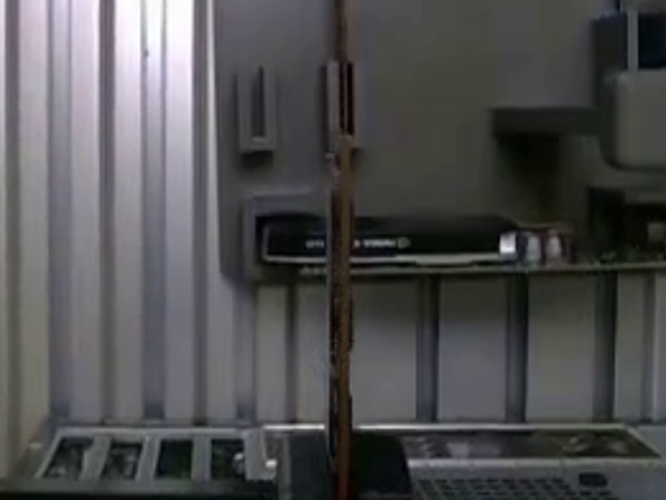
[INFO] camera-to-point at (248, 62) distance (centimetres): 41.4
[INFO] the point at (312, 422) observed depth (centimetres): 44.3
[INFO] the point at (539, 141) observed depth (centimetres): 43.3
